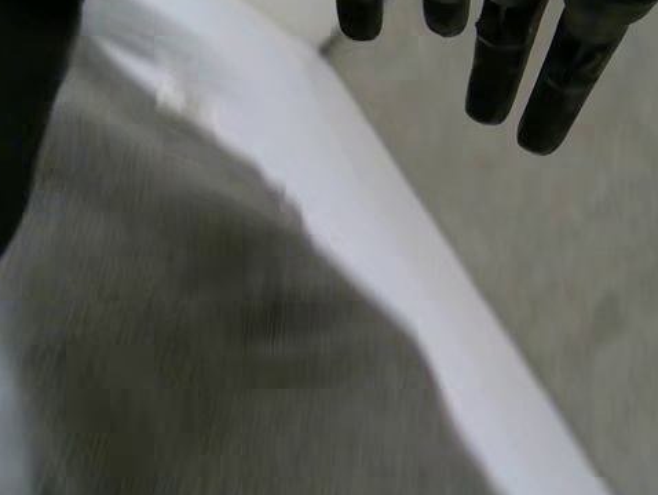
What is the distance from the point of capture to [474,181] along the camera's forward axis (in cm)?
71.1

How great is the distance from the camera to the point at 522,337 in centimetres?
63.7

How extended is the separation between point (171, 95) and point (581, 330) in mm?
486

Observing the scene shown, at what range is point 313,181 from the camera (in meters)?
0.499

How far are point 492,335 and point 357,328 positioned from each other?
0.274 meters

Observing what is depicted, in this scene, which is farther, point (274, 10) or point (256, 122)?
point (274, 10)

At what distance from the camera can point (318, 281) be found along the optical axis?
0.384 meters

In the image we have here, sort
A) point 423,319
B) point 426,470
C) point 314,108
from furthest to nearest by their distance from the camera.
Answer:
point 314,108 > point 423,319 > point 426,470

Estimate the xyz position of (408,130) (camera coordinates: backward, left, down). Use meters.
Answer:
(-0.789, -0.114, -0.167)

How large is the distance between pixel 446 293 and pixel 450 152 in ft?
0.794

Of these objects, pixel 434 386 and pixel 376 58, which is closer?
pixel 434 386

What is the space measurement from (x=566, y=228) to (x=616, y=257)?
0.063 metres

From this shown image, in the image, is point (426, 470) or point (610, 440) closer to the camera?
point (426, 470)

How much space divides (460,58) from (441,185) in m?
0.178

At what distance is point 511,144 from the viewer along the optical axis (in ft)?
2.256

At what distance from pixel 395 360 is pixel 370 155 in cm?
38.2

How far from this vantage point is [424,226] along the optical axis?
2.243 feet

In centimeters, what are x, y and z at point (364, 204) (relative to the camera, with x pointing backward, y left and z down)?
(-55.8, -3.6, -4.3)

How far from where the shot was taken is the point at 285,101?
1.964ft

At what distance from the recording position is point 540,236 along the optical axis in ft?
2.116

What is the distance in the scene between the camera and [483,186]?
70.1 cm

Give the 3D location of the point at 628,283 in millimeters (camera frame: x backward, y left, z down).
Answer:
(-579, -321, 39)

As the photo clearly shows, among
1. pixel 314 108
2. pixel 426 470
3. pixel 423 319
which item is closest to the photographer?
pixel 426 470
